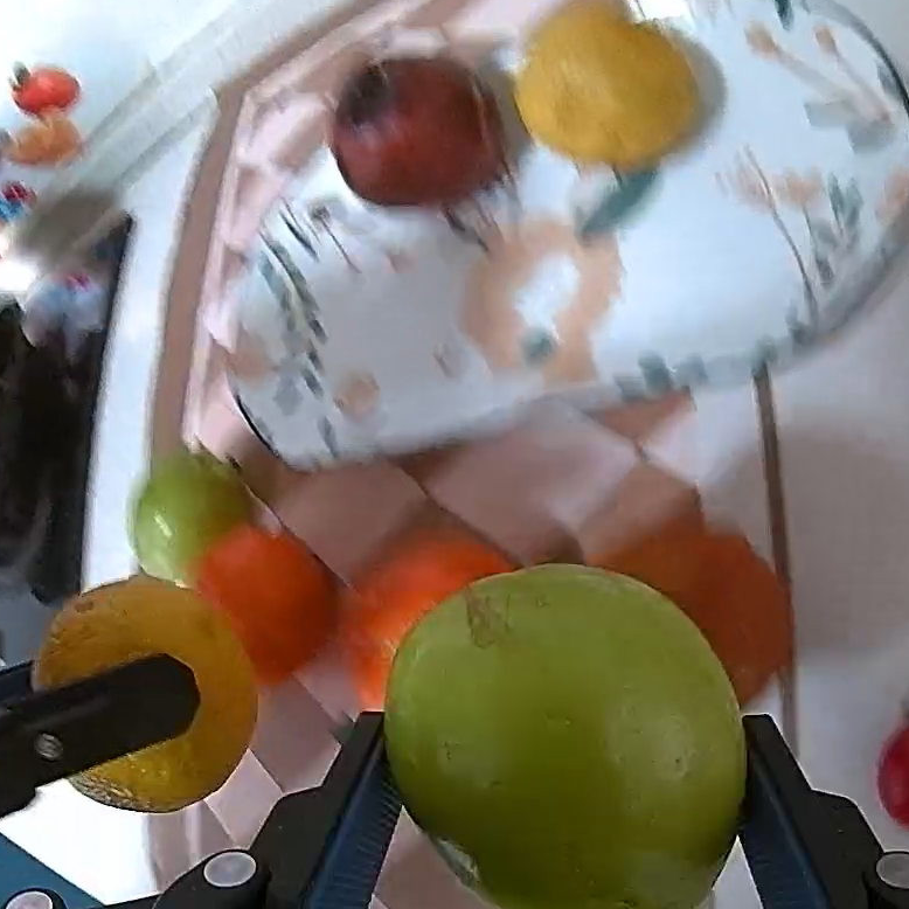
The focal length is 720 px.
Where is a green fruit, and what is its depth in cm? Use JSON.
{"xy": [563, 750], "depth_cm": 8.6}
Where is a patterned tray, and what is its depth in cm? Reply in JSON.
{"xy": [803, 265], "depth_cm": 19.1}
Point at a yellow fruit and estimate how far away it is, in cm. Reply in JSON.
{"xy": [604, 84], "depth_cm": 18.1}
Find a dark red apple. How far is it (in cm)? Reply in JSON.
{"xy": [417, 131], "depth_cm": 20.9}
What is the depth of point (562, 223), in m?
0.237
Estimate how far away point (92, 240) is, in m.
0.480
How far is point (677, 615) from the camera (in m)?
0.100
